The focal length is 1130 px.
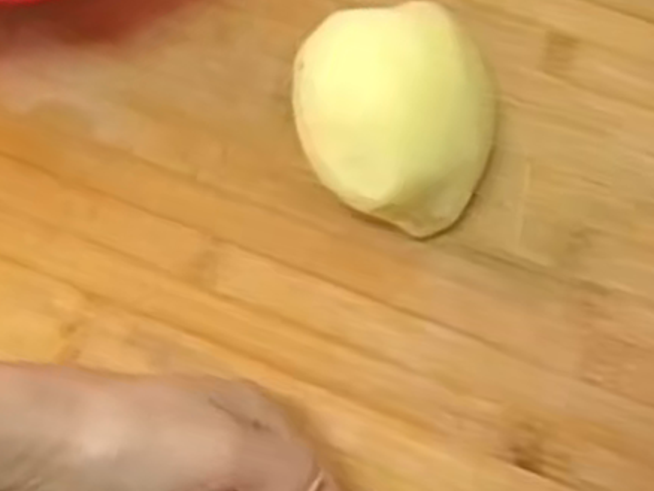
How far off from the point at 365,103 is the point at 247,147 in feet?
0.268

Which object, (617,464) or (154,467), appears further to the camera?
(617,464)

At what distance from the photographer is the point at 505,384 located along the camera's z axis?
1.442ft

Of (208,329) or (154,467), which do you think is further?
(208,329)

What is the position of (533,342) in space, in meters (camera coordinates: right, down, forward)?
(0.081, 0.038, 0.444)

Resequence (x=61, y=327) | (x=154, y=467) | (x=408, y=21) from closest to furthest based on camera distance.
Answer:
1. (x=154, y=467)
2. (x=408, y=21)
3. (x=61, y=327)

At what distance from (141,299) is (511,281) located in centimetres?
14.7

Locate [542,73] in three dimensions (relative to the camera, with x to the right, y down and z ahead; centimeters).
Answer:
(9.2, -7.3, 47.5)

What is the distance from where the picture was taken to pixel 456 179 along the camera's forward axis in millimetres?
419

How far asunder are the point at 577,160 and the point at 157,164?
0.569 feet

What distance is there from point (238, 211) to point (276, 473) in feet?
0.464

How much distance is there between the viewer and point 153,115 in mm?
473

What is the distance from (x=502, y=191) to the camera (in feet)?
1.508

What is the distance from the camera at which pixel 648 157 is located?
0.469 metres

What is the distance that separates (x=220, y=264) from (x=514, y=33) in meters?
0.160

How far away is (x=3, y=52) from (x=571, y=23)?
245 mm

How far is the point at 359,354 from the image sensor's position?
0.445 m

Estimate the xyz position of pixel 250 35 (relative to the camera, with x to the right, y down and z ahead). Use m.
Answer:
(-0.033, -0.091, 0.482)

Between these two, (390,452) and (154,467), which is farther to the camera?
(390,452)

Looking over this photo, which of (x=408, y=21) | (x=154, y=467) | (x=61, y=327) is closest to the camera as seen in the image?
(x=154, y=467)

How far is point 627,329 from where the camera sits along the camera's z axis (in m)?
0.446

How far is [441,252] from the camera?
0.452m

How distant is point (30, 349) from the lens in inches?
17.49
